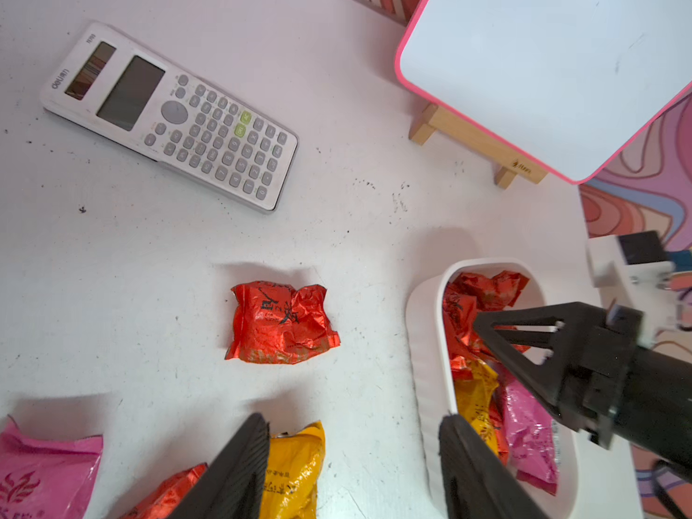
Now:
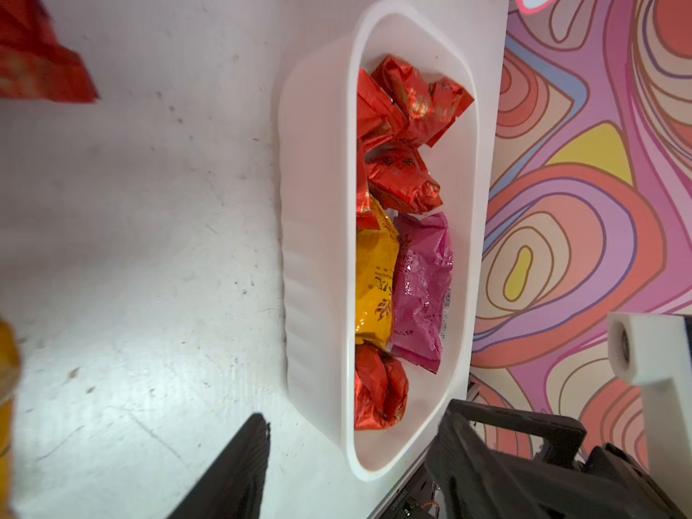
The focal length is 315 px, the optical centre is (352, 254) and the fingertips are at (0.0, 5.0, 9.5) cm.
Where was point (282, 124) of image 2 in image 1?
[408, 324]
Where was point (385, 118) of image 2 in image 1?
[470, 304]
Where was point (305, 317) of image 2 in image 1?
[434, 439]
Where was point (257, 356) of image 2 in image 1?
[409, 466]
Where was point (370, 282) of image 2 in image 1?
[472, 416]
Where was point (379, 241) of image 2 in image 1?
[475, 386]
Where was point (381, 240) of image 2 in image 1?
[477, 386]
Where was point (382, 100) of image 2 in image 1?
[464, 296]
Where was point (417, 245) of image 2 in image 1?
[512, 384]
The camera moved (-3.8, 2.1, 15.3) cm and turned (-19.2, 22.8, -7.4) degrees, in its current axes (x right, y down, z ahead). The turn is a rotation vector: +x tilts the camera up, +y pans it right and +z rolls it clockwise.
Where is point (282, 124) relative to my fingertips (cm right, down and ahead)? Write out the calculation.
In image 1: (408, 324)
Lens distortion: small, but non-square pixels can throw off triangulation
Depth ≈ 17.3 cm
Right of the camera ≈ -3.9 cm
Down from the camera ≈ -6.7 cm
From the fingertips = (right, down, depth) − fingertips = (-3.9, -6.7, 17.3) − (0.0, 5.0, 9.5) = (-3.9, -11.7, 7.8) cm
Between the fingers? no
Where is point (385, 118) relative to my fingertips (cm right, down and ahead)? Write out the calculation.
In image 1: (470, 304)
Lens distortion: small, but non-square pixels can throw off triangulation
Depth ≈ 19.1 cm
Right of the camera ≈ 2.0 cm
Down from the camera ≈ -7.7 cm
From the fingertips = (right, down, depth) − fingertips = (2.0, -7.7, 19.1) − (0.0, 5.0, 9.5) = (2.0, -12.7, 9.6) cm
Between the fingers? no
